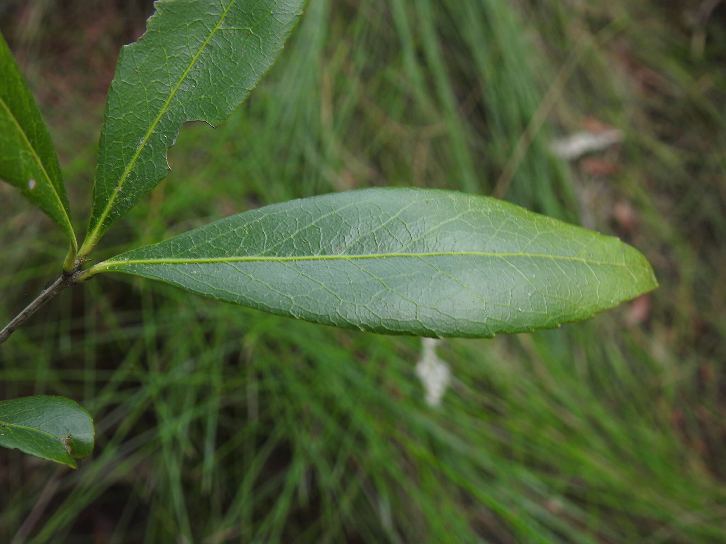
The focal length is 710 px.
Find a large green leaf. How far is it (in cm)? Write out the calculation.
Location: (402, 262)
Edges: (93, 267), (651, 271)
Size in the image = sqrt((651 - 93)^2 + (271 - 267)^2) = 558 px
Real size ≈ 9.3 cm
Depth = focal length * real size / size in the image = 710 * 9.3 / 558 = 11.8 cm
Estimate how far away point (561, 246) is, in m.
0.121
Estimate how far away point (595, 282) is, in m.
0.121
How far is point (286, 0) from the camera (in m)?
0.122
